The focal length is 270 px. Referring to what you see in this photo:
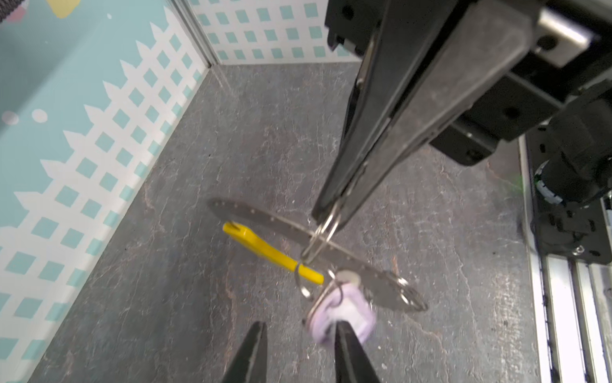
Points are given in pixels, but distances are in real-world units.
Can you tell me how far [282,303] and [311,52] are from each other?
1.861 feet

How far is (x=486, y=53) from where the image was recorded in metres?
0.082

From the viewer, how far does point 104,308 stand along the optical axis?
0.462 meters

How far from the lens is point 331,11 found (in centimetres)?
13.1

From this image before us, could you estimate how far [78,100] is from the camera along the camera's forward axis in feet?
1.588

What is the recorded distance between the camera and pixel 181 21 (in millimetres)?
669

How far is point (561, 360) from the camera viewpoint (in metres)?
0.307

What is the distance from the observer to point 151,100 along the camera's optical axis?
24.56 inches

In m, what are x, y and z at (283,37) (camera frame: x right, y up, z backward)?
(-0.058, 0.363, -0.663)

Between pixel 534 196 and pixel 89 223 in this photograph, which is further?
pixel 89 223

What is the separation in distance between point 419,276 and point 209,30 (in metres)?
0.739

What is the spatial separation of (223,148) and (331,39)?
47.8cm

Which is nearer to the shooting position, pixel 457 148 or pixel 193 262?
pixel 457 148

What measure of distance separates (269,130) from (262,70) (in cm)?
19.9

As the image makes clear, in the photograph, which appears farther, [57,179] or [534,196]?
[57,179]

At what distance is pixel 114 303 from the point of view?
1.517 feet

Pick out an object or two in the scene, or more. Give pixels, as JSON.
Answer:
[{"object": "lilac-tagged key", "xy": [346, 314]}, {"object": "keyring", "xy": [263, 216]}]

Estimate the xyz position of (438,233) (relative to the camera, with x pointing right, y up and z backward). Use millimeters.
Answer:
(193, -57, -396)
